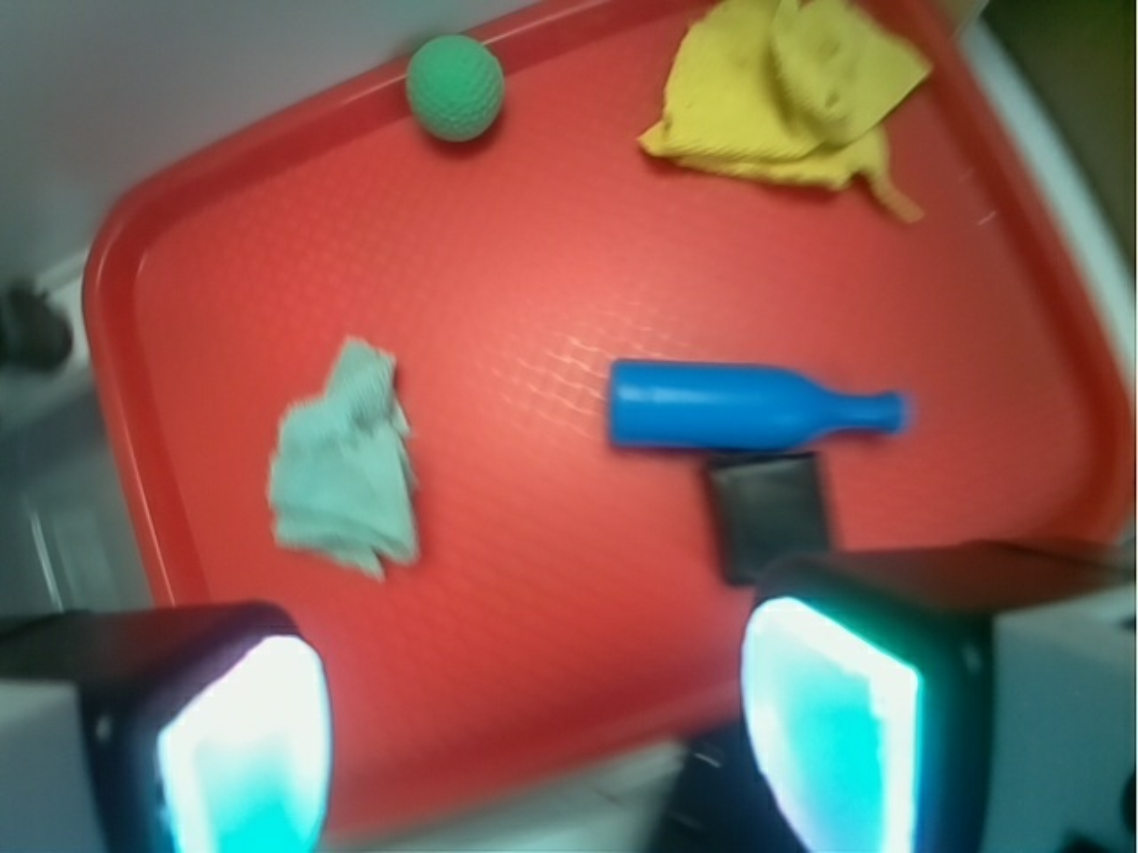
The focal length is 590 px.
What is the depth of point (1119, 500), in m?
0.218
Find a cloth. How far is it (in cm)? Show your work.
Position in the image: (345, 464)
Edge pixels: (333, 366), (346, 566)
Span in the image = sqrt((346 - 333)^2 + (566 - 366)^2) = 200 px
True span: about 8.6 cm
Distance from the camera = focal length * true span / span in the image = 590 * 8.6 / 200 = 25.4 cm
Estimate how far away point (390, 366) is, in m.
0.243
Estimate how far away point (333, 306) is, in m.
0.262
